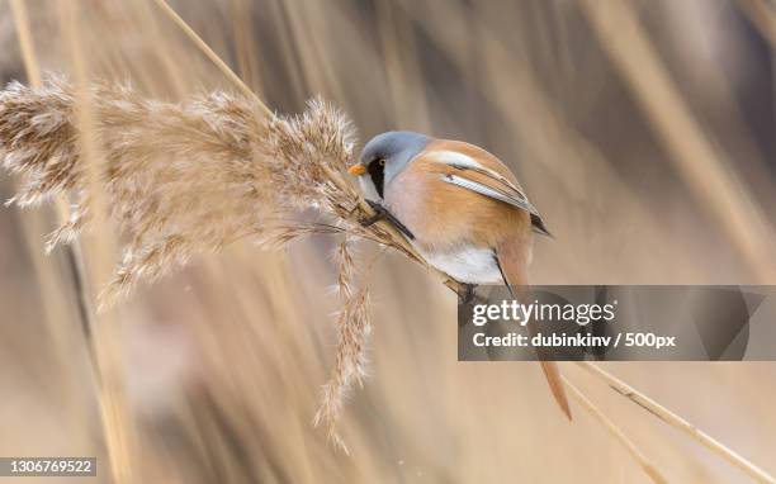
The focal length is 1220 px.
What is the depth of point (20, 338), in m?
0.508
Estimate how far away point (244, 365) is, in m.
0.500
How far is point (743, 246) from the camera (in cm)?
49.6
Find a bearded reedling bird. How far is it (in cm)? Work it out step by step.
Position in the image: (455, 213)
Endpoints: (382, 134), (569, 418)
Apparent size = √((569 - 382)² + (418 - 134)²) = 340 px
Actual size ≈ 13.5 cm
Distance = focal length × actual size / apparent size = 1220 × 13.5 / 340 = 48.4 cm
